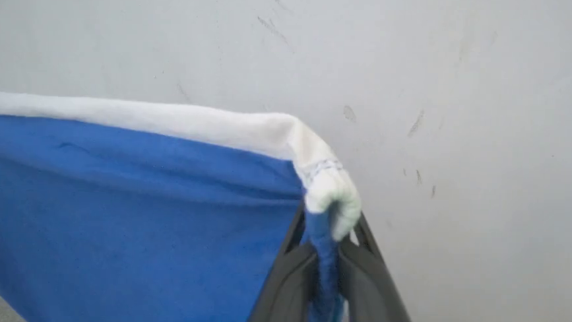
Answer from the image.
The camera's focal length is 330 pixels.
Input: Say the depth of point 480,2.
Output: 20.0cm
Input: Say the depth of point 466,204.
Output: 28.7cm
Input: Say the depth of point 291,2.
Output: 26.4cm
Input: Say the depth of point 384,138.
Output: 29.1cm
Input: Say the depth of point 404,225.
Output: 33.7cm
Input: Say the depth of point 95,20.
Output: 38.3cm
